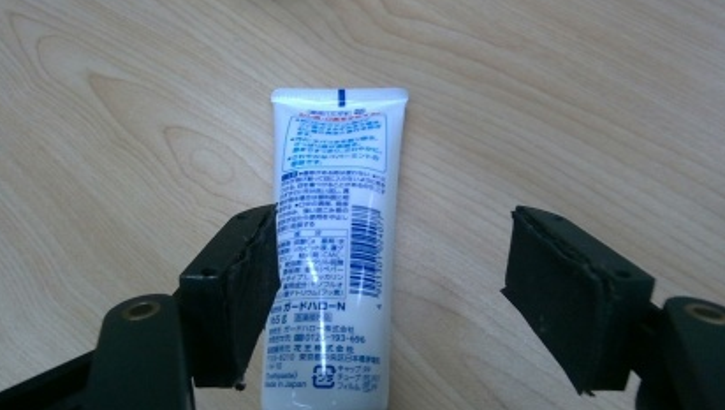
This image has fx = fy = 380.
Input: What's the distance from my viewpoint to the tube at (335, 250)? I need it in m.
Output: 0.128m
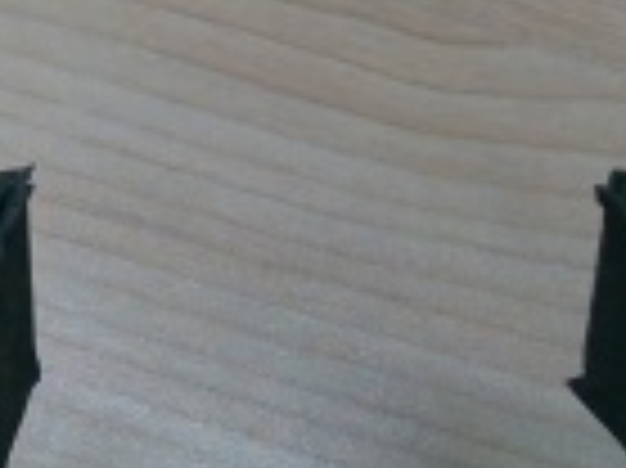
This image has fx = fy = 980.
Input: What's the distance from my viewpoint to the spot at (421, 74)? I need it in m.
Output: 0.159m
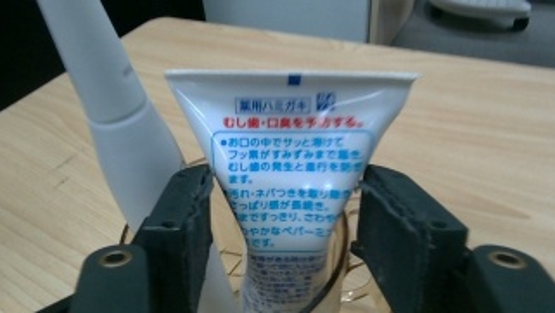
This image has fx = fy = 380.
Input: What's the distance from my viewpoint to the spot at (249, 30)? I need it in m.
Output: 0.481m
